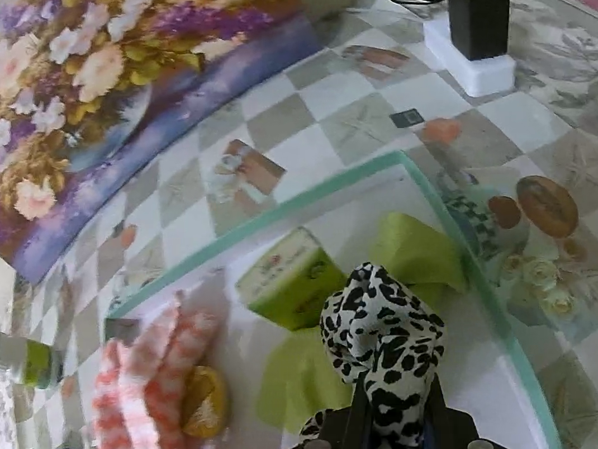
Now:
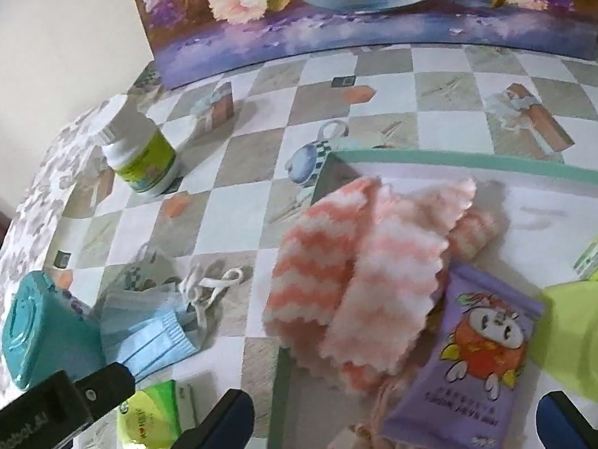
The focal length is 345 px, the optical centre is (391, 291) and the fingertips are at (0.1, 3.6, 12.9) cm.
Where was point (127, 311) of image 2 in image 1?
out of view
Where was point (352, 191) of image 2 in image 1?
[105, 358]
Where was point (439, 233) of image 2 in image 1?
[148, 369]
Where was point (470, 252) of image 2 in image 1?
[186, 365]
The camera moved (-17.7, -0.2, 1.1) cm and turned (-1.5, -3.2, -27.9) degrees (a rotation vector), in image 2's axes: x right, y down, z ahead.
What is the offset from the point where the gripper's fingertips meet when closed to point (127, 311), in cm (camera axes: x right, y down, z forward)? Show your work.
In image 1: out of view, so can't triangulate
Depth ~ 20.5 cm
Right of the camera ~ -20.2 cm
Down from the camera ~ 1.5 cm
Offset = (right, down, depth) - fingertips = (-20.2, 1.5, 20.5) - (0.1, 3.6, 12.9) = (-20.3, -2.1, 7.6) cm
Would the fingertips close on that exact spot? no
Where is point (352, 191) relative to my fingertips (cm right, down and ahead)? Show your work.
In image 1: (105, 358)
Lens distortion: too large to triangulate
Depth ~ 18.4 cm
Right of the camera ~ -2.2 cm
Down from the camera ~ -5.5 cm
Offset = (right, down, depth) - fingertips = (-2.2, -5.5, 18.4) - (0.1, 3.6, 12.9) = (-2.3, -9.1, 5.5) cm
Would the fingertips close on that exact spot? no
